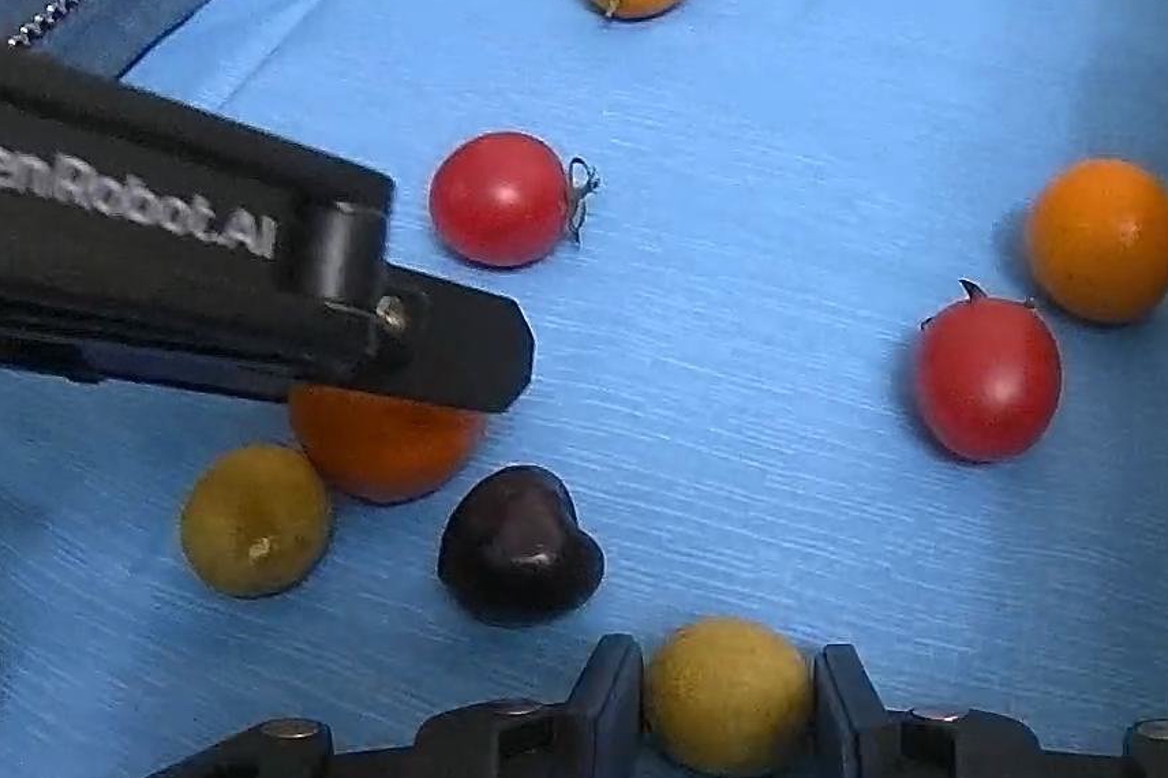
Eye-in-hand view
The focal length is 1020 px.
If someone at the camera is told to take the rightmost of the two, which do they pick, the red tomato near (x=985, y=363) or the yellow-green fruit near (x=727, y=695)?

the red tomato

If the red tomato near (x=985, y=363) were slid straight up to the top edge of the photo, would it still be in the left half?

no

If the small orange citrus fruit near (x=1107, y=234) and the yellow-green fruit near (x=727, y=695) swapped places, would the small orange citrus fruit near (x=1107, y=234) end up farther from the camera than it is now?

no

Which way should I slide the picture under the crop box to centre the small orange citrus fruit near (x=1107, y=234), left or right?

left

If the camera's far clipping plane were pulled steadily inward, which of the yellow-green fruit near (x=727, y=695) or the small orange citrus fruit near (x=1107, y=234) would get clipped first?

the small orange citrus fruit

